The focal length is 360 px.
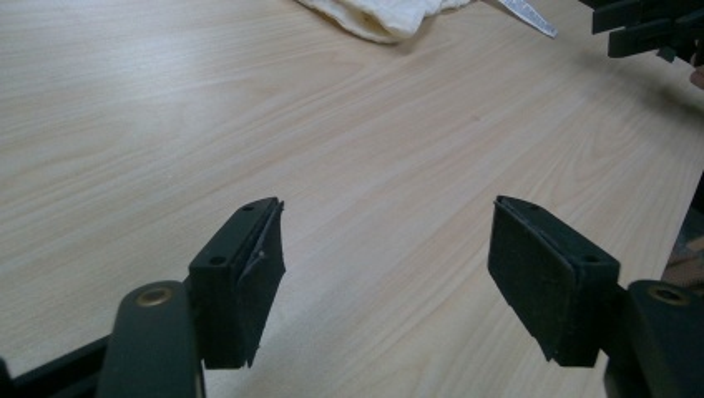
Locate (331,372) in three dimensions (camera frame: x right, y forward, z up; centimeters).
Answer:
(-0.8, 14.3, -6.9)

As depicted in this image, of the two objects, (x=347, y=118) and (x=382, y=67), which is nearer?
(x=347, y=118)

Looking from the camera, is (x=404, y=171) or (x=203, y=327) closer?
(x=203, y=327)

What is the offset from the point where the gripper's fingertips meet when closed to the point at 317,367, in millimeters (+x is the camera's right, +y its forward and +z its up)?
(-23, 29, -59)

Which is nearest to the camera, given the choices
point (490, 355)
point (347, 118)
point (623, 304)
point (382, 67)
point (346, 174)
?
point (623, 304)

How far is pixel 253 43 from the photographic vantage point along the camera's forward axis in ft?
0.843

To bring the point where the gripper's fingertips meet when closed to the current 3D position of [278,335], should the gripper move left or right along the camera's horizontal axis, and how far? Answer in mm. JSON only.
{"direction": "left", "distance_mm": 40}

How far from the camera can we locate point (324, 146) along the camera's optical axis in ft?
0.701

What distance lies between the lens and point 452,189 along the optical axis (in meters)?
0.218

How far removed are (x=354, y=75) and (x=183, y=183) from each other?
5.79 inches

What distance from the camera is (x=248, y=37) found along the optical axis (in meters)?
0.261

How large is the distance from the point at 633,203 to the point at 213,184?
0.911 ft

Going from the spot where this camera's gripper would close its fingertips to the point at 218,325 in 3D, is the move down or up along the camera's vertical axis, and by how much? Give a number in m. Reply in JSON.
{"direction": "down", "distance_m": 0.017}

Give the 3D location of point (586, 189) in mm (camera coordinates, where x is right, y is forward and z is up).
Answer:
(163, 249, 7)

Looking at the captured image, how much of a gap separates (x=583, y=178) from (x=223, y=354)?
0.885 ft

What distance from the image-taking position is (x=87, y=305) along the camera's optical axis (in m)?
0.136

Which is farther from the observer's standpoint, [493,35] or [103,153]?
[493,35]

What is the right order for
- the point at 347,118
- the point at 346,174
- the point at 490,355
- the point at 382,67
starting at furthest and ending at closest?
the point at 382,67
the point at 347,118
the point at 346,174
the point at 490,355

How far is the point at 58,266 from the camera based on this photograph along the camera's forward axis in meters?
0.141

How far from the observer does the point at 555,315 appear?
2.90 inches

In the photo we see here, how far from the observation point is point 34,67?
19.7 centimetres

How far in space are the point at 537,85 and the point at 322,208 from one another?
0.250 m

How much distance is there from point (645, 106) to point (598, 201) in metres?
0.182

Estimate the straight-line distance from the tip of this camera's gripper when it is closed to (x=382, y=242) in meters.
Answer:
0.072

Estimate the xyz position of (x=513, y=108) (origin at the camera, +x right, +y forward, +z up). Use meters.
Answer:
(0.130, 0.290, 0.073)

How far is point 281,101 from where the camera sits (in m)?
0.228
